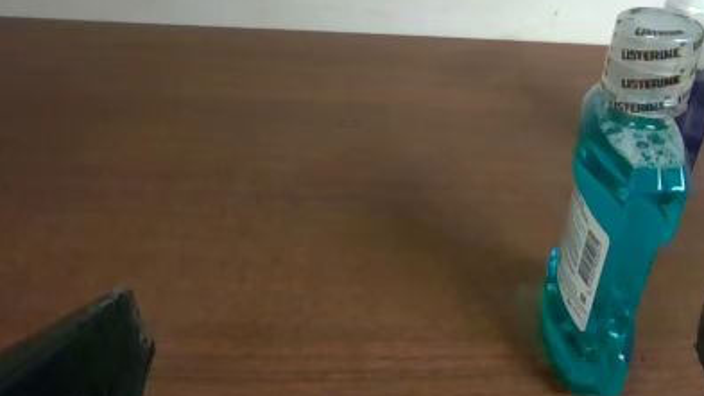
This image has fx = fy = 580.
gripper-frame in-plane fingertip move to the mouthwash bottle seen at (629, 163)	7.1 cm right, 3.4 cm down
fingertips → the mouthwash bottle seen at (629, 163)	13.1 cm
